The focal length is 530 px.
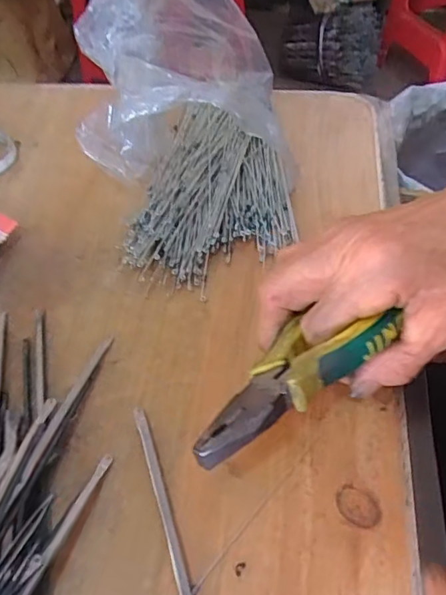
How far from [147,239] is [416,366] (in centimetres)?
17.5

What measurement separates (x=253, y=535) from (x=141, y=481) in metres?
0.058

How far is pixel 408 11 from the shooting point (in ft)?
4.949

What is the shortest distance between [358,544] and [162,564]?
86mm

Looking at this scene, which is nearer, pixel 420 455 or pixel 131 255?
pixel 420 455

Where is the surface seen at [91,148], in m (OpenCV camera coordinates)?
(-0.087, -0.098, 0.352)

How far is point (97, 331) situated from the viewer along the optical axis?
1.019 ft

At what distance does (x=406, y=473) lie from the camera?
249mm

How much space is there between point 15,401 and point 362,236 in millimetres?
194

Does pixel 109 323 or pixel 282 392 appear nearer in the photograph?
pixel 282 392

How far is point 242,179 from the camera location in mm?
368

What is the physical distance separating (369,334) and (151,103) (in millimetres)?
201

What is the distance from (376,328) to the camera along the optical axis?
23.7 cm

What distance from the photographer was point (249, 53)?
1.359 ft

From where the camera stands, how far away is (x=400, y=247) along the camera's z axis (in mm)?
226

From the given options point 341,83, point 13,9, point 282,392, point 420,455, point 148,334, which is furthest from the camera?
point 341,83

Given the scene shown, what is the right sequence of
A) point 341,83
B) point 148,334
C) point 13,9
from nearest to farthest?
1. point 148,334
2. point 13,9
3. point 341,83

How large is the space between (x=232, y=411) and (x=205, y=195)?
0.594 feet

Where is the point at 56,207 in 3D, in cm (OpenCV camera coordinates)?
(-11.8, -6.4, 38.0)

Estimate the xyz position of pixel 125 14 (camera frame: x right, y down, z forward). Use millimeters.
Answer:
(-66, -193, 364)

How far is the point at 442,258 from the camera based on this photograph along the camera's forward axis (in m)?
0.230

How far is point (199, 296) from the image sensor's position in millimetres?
318

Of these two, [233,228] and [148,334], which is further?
[233,228]
